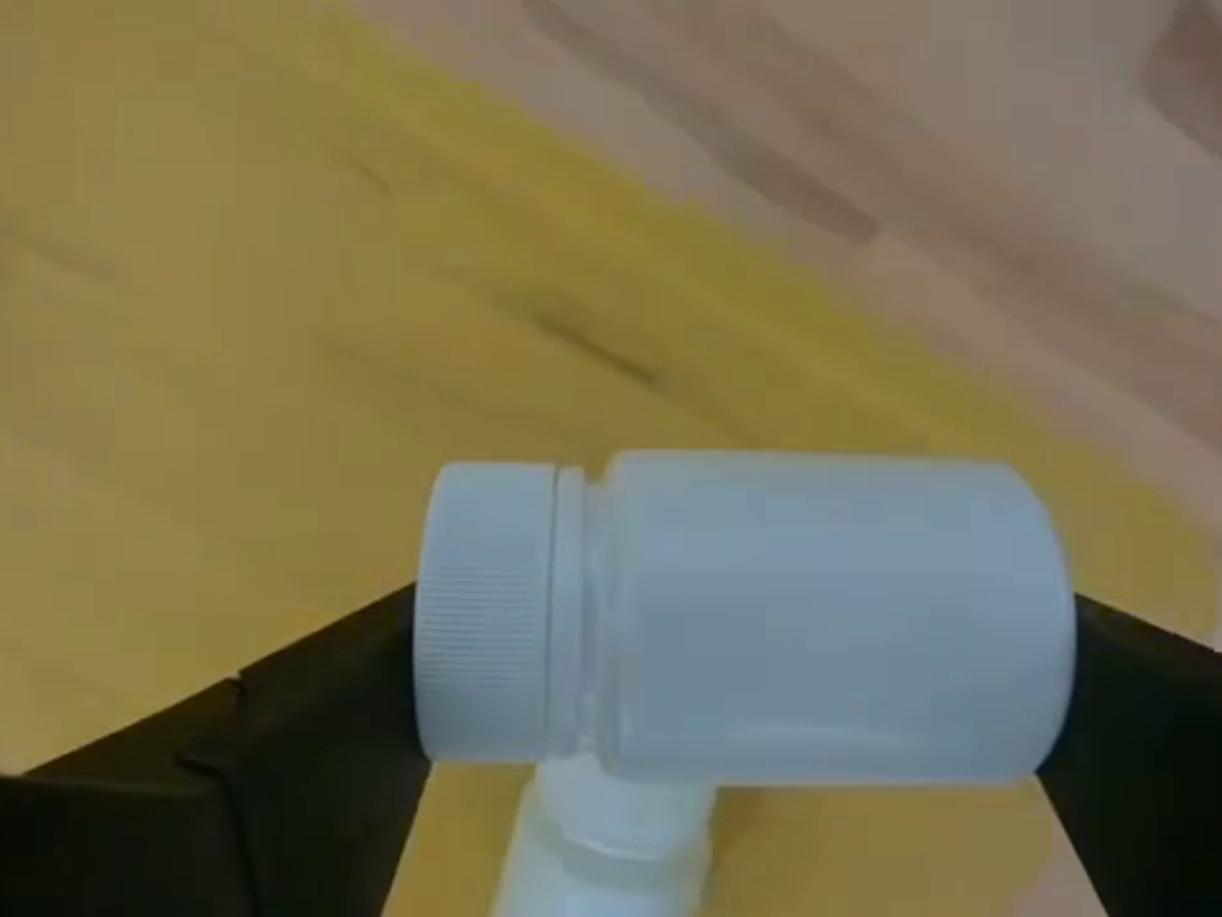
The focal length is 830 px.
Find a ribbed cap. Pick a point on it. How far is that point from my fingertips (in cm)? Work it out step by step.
Where the fingertips would meet: pixel (728, 604), depth ~ 10.9 cm
Ribbed cap: pixel (487, 533), depth ~ 8.8 cm
Forward = object depth - fingertip depth = 8.8 - 10.9 = -2.1 cm
Right of the fingertips ~ -2.8 cm
Down from the fingertips ~ -1.1 cm
Total distance = sqrt(forward**2 + right**2 + down**2) = sqrt((-2.1)**2 + (-2.8)**2 + (-1.1)**2) = 3.7 cm
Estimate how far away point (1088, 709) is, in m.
0.085
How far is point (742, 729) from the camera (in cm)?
8.6
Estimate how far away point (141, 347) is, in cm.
17.0
